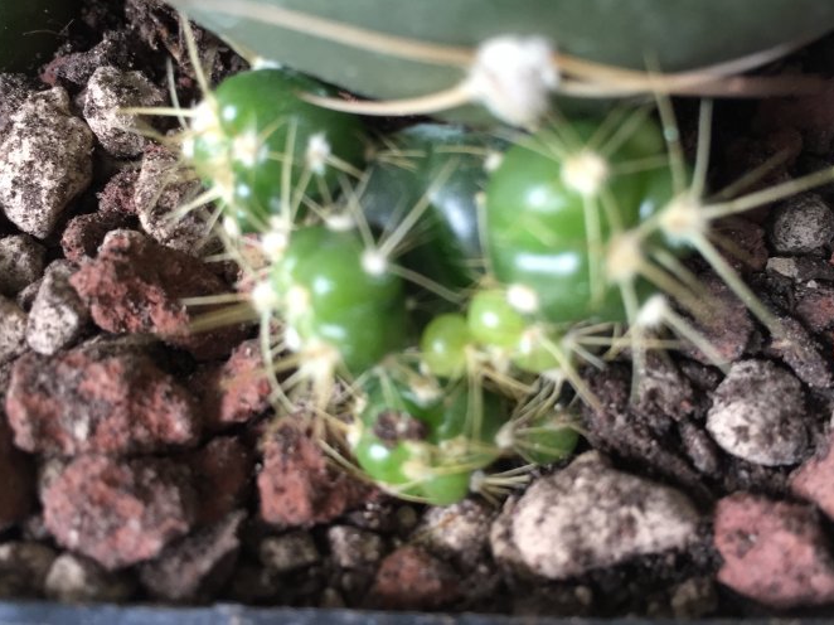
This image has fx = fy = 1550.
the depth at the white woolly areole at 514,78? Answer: Approximately 9.3 centimeters.
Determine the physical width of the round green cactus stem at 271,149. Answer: The round green cactus stem at 271,149: about 1.2 centimeters.
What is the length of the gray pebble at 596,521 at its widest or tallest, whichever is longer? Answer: That's around 1.4 centimeters.
